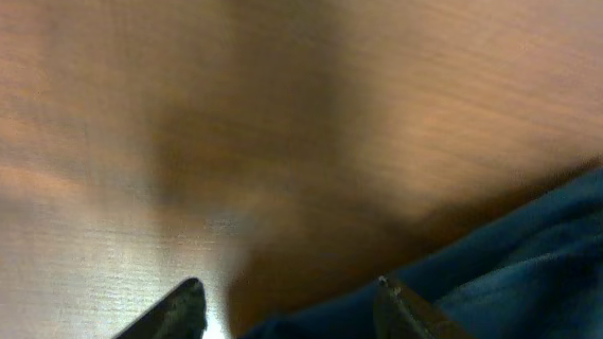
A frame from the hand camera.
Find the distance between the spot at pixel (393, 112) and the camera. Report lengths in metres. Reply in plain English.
The spot at pixel (393, 112) sits 0.172 metres from the camera.
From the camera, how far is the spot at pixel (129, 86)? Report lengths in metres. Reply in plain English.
From where the picture was taken, the spot at pixel (129, 86) is about 0.137 metres away.
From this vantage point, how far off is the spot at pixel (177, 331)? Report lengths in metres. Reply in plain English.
The camera is separated from the spot at pixel (177, 331) by 0.072 metres.
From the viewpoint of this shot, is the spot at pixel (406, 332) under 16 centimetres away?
yes
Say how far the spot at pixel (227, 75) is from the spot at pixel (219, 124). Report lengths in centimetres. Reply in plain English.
The real-world distance between the spot at pixel (227, 75) and the spot at pixel (219, 124) is approximately 2.1 centimetres.
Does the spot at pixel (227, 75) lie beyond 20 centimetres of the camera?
no
